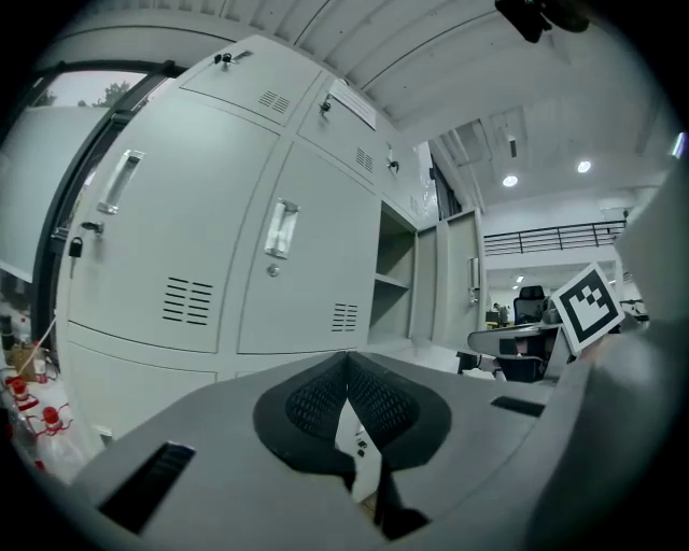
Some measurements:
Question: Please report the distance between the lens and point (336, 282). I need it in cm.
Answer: 34.8 cm

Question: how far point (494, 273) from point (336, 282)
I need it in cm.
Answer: 780.7 cm

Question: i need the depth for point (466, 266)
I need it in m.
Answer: 0.426 m

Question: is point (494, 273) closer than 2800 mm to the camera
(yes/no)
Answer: No

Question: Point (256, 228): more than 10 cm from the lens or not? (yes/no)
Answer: Yes

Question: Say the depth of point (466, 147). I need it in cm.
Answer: 363.3 cm

